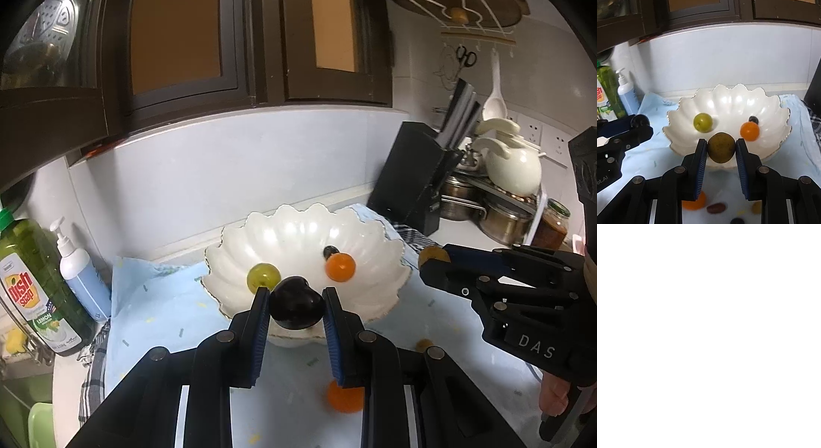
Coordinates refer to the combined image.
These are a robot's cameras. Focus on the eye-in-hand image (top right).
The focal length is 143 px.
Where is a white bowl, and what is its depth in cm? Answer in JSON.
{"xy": [730, 102], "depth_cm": 41.9}
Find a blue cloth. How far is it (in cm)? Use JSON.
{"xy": [800, 153], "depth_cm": 26.4}
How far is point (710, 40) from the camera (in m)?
0.37
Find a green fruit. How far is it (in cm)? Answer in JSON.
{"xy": [703, 122], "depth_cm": 33.3}
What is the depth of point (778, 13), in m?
0.37
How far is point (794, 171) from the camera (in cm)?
22.8
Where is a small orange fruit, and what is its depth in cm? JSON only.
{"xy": [749, 131], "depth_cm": 30.1}
